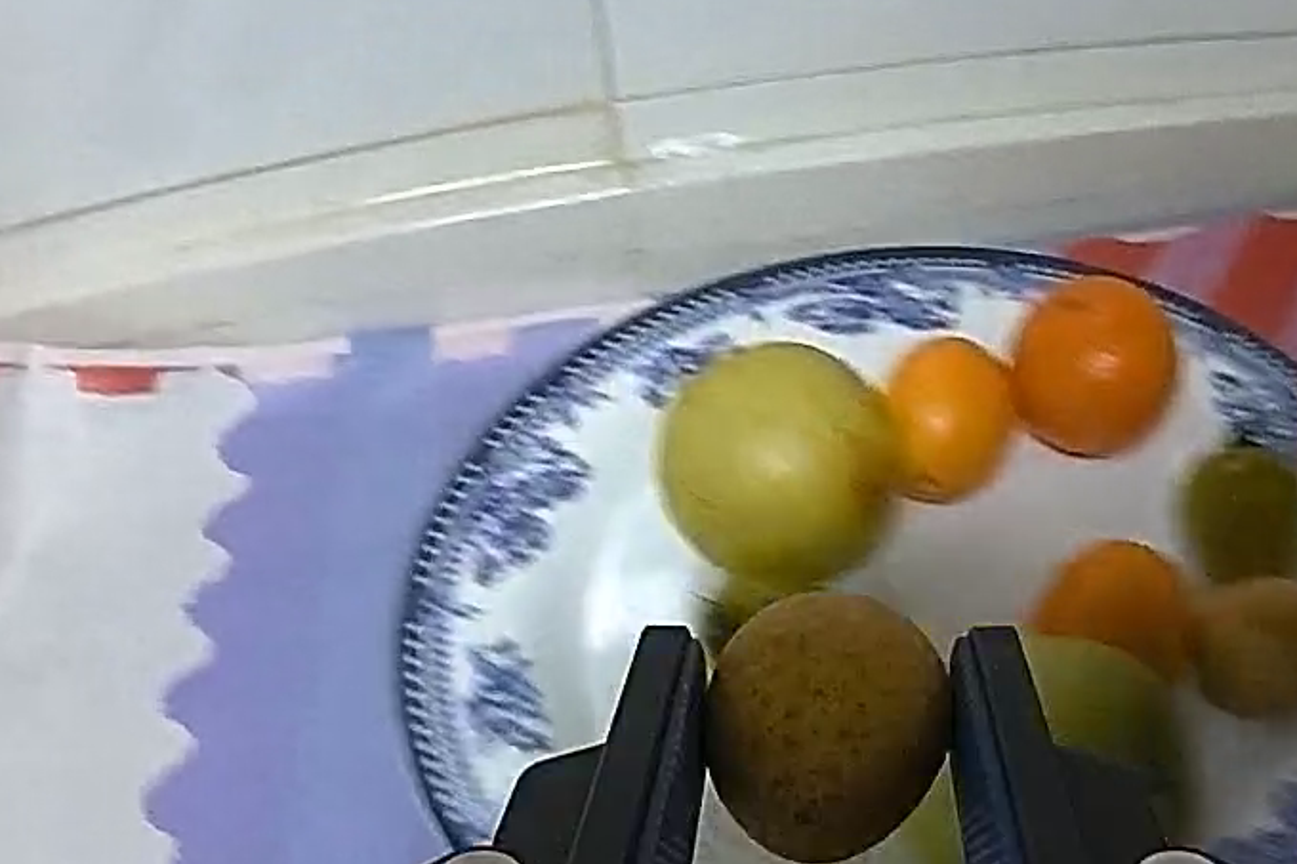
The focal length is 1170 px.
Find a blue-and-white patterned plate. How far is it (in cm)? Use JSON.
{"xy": [548, 552], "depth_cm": 24.9}
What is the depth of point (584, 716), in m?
0.217
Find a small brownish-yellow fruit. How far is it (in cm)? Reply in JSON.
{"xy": [823, 733], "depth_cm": 10.9}
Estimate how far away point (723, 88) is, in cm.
30.7
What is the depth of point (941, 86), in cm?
31.7
